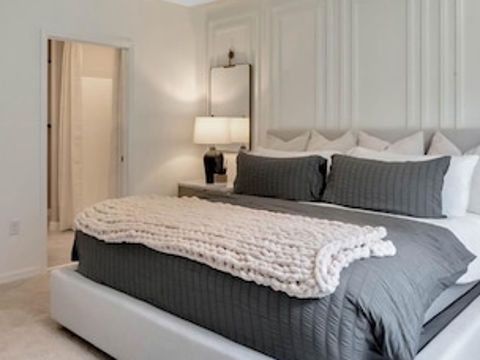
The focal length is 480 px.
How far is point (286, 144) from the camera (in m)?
4.047
